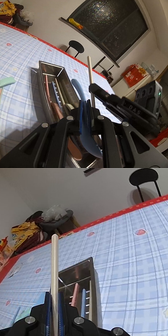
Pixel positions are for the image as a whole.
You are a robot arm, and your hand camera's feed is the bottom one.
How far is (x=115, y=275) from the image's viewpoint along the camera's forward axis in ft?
0.799

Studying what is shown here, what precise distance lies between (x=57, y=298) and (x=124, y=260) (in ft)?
0.616

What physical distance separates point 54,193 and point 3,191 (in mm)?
570

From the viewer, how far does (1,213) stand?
39.81 inches

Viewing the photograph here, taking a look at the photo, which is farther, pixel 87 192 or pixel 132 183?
pixel 87 192

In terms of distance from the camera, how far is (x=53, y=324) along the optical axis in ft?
0.330

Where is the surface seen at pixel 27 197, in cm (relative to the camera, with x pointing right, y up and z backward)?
(-60.6, 63.6, -126.0)

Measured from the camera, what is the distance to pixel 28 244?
899 mm

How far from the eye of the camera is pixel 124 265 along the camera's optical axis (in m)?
0.254

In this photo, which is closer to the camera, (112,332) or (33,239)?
(112,332)

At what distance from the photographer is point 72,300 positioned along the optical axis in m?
0.240

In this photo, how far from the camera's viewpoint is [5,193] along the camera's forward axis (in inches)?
43.32

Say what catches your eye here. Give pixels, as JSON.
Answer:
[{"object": "pale chopstick", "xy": [55, 257]}]

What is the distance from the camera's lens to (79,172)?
1015 mm

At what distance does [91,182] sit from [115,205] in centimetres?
31.1

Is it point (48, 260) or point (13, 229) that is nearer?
point (48, 260)

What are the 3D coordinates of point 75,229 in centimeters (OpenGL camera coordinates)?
(-3.4, 9.6, -55.4)

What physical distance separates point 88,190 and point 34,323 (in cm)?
121.3
